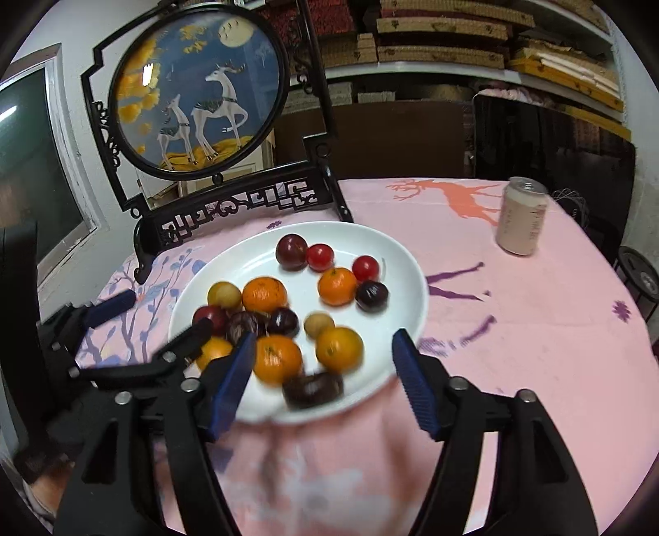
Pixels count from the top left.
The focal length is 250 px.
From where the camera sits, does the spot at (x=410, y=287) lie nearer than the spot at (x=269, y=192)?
yes
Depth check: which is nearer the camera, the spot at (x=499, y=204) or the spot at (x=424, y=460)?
the spot at (x=424, y=460)
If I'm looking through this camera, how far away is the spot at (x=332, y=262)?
28.4 centimeters
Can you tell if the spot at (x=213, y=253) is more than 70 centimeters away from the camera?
no
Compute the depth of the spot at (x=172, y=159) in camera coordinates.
32.5 centimeters
